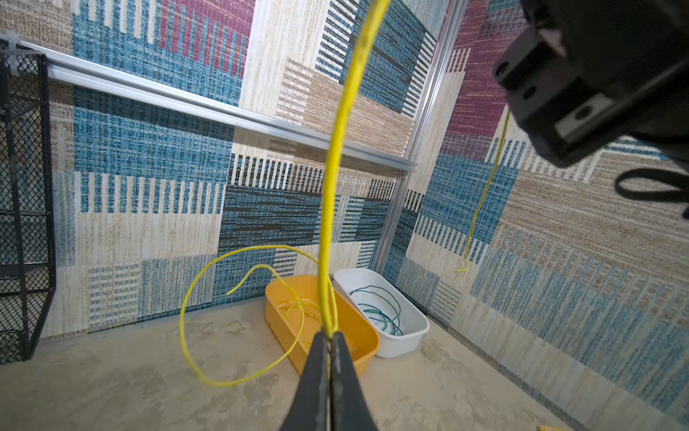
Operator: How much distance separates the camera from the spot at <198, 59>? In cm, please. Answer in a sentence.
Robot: It's about 39.1 cm away.
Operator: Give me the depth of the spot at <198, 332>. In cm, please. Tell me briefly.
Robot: Maybe 45.4 cm.
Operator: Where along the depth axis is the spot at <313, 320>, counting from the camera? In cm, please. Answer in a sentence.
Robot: Its depth is about 55.9 cm.
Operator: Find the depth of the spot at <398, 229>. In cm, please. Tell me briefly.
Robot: Close to 85.8 cm.
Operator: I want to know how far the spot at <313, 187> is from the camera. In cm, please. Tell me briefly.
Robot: Close to 62.8 cm.
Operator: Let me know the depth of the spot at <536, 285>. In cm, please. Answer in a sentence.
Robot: It's roughly 56.6 cm from the lens.
